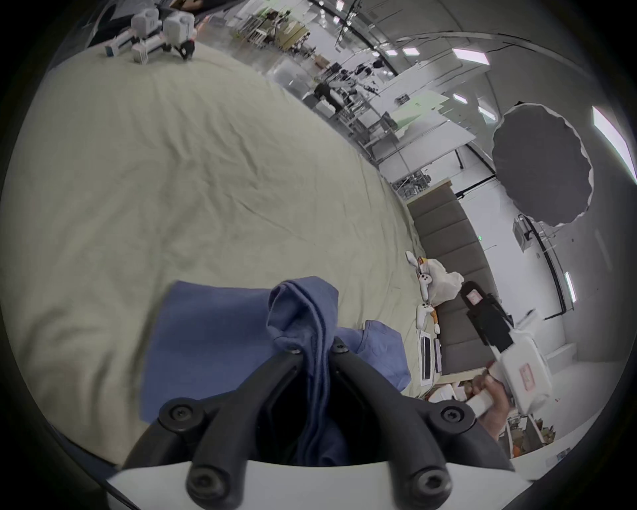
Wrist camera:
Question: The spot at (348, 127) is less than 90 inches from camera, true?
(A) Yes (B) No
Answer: B

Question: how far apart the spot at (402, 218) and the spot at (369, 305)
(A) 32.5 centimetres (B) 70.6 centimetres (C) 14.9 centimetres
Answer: B

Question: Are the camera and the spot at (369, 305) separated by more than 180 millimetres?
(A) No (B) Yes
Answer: B

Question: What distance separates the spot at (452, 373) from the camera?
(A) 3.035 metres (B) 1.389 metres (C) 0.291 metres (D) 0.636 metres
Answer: D

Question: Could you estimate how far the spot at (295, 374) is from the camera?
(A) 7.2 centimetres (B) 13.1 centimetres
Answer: A

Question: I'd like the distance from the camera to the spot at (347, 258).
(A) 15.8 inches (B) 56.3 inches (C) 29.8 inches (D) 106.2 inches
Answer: A

